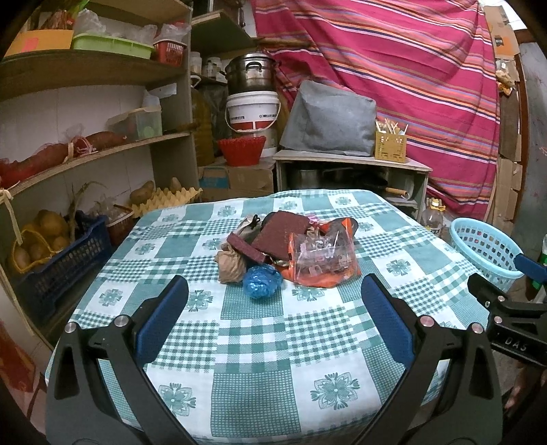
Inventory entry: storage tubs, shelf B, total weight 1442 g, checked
Prompt: How far back is the crumpled blue plastic ball near column 262, row 281 relative to the surface at column 392, row 375, as seen by the camera?
Response: About 10.5 cm further away.

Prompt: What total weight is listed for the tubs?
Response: The listed total weight is 1442 g.

Prompt: Depth reading at the tan scrunched paper wad near column 231, row 265?
Response: It's about 27.5 cm away.

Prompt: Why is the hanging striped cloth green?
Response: It isn't green; the hanging striped cloth is mostly pink.

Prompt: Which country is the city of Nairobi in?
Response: Kenya

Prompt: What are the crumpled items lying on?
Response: A checked, flowered tablecloth

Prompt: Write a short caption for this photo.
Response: Crumpled items sit in a pile on a checked tablecloth in a cluttered storage room, with black gripper parts in the foreground.

Prompt: So how far away from us is the pink striped cloth near column 410, row 79 in this picture?
Response: 88.3 cm, roughly.

Prompt: How much distance lies between the green-and-white checked tablecloth near column 274, row 342 and the surface at column 227, row 87, point to point?
Response: Roughly 131.7 cm.

